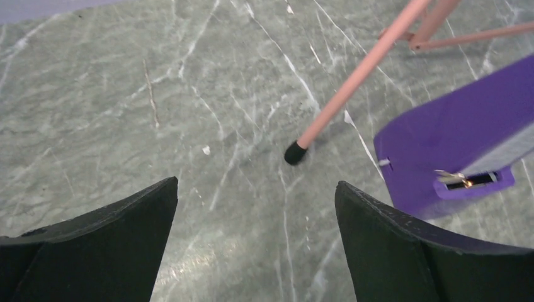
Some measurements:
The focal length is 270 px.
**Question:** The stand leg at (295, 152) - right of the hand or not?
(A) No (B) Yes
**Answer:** B

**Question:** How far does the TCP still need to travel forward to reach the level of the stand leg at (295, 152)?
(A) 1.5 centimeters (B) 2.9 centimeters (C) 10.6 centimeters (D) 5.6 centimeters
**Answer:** C

